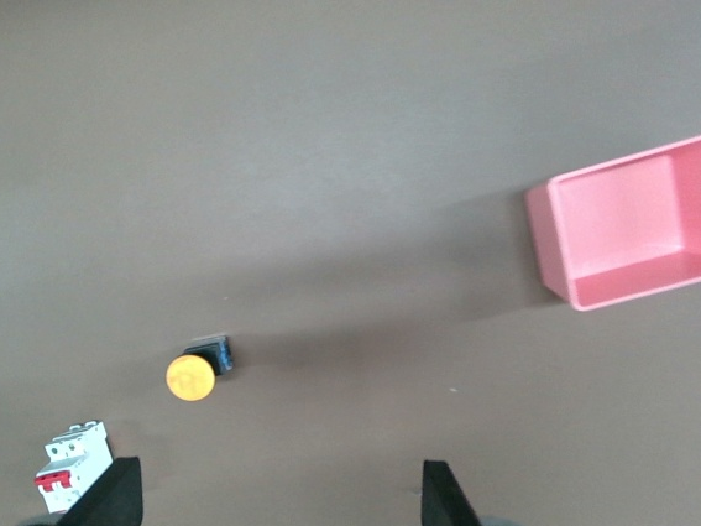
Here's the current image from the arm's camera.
Prompt: For the yellow button at (189, 374) to be kept by the crop, which half of the frame should be trimmed off, left or right?
Response: Right.

Prompt: To drag the yellow button at (189, 374) toward the centre of the photo, which way should it be pulled, left or right?
Response: Right.

